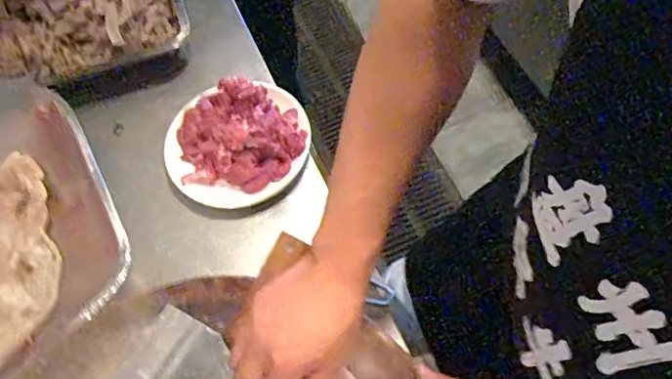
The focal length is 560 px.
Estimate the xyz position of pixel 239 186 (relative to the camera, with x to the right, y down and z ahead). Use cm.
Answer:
(-10.6, -0.4, 61.3)

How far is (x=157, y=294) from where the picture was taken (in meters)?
0.49

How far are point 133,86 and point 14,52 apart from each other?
139mm

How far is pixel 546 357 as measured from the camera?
30.4 centimetres

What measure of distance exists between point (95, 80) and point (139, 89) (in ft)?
0.17

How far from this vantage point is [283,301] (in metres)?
0.42

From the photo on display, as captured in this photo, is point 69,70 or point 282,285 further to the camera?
point 69,70

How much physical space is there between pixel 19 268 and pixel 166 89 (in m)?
0.27

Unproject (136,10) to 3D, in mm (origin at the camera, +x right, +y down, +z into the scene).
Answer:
(-251, -225, 701)

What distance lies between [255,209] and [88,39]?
11.79 inches

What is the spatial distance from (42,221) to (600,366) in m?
0.54

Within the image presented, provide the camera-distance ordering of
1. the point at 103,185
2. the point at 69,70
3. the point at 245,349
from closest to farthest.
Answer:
1. the point at 245,349
2. the point at 103,185
3. the point at 69,70

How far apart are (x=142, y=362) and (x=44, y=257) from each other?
0.627 ft

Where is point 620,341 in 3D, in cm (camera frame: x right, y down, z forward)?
(13.6, 7.2, 26.6)

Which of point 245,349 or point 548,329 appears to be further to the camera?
point 245,349

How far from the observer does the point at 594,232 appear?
10.49 inches

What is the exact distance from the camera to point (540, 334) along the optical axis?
307mm

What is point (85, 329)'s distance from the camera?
48.4cm

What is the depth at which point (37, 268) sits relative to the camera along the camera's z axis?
568mm

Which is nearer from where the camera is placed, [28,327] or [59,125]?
[28,327]

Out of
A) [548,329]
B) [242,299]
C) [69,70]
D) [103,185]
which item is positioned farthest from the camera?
[69,70]

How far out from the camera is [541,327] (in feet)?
1.00

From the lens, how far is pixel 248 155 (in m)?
0.61
